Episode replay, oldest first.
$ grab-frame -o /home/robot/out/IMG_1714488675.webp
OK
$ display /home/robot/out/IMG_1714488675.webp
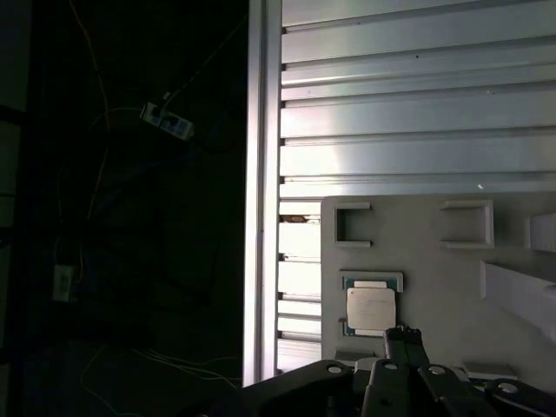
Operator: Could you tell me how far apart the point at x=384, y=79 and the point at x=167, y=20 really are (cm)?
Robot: 121.2 centimetres
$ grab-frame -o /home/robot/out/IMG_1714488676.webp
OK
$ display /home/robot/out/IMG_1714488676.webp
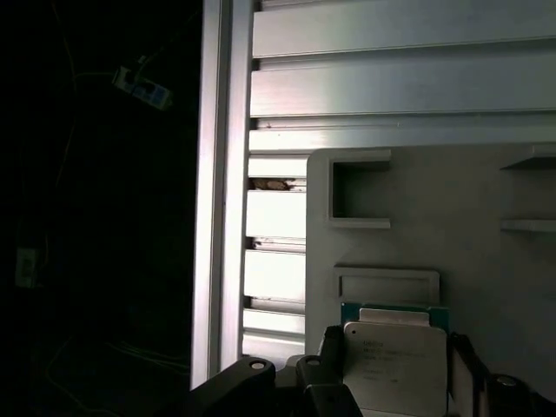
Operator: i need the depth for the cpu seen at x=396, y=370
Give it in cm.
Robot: 15.3 centimetres
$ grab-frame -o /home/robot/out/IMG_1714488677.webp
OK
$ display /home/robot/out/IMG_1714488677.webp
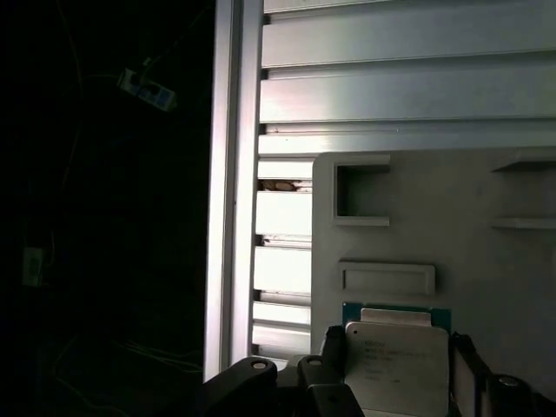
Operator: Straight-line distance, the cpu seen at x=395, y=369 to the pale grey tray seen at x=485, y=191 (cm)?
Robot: 12.4 centimetres
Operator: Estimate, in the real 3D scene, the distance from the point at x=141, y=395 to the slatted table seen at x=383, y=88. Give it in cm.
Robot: 127.0 centimetres
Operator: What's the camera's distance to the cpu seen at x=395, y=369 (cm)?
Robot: 14.8 centimetres
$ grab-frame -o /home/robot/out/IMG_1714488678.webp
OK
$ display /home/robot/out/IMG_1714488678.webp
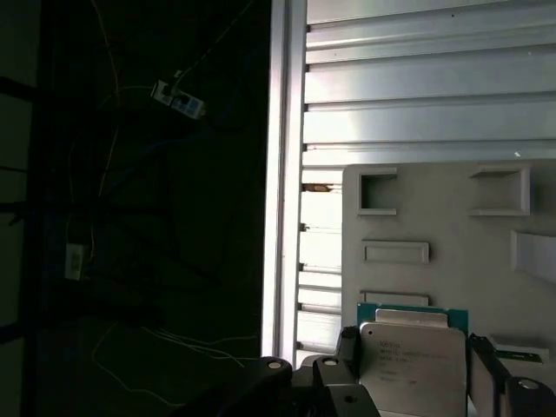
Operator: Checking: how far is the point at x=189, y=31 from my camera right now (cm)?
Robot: 122.3 centimetres
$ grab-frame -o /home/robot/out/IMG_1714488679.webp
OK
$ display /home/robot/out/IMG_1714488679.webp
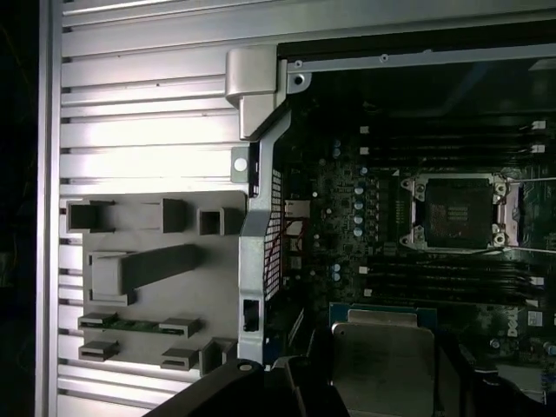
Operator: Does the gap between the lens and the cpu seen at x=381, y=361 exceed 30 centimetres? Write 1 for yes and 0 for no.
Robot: 0
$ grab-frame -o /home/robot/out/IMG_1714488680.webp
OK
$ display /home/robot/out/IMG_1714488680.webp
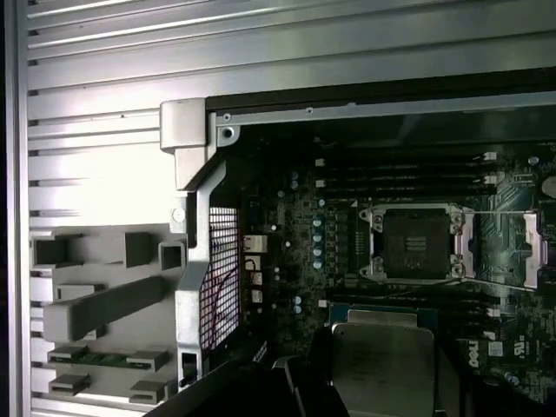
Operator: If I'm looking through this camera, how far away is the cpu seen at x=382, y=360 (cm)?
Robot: 15.4 centimetres
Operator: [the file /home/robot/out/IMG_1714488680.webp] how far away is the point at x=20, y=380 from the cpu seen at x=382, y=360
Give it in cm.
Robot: 51.6 centimetres
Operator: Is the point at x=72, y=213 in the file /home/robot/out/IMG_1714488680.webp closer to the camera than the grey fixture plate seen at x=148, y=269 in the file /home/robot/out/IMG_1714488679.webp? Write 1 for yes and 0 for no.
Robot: 0
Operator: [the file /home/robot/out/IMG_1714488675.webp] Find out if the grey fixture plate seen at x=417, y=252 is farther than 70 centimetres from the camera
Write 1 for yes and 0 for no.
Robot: 0
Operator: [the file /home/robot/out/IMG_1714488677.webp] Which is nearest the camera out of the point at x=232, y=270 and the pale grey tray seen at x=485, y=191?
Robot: the pale grey tray seen at x=485, y=191
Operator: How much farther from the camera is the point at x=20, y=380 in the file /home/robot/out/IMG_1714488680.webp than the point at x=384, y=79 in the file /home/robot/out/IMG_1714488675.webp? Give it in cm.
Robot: 12.2 centimetres
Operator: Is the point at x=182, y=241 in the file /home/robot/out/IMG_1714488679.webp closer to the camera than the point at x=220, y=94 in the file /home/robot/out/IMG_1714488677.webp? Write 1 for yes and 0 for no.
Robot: 0
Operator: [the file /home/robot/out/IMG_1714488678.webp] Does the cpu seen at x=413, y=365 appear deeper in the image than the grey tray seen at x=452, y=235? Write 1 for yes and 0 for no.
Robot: 0
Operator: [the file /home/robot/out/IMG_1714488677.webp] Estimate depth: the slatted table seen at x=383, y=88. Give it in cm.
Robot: 22.7 centimetres
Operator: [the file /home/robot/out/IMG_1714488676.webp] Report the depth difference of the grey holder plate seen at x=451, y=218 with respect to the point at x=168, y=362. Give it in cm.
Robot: -90.9 centimetres
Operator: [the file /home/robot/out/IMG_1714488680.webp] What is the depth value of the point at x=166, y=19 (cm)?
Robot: 40.5 centimetres
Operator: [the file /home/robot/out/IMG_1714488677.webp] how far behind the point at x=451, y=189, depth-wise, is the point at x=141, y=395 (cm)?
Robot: 94.2 centimetres
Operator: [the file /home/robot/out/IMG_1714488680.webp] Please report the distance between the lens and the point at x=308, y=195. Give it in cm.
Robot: 34.3 centimetres
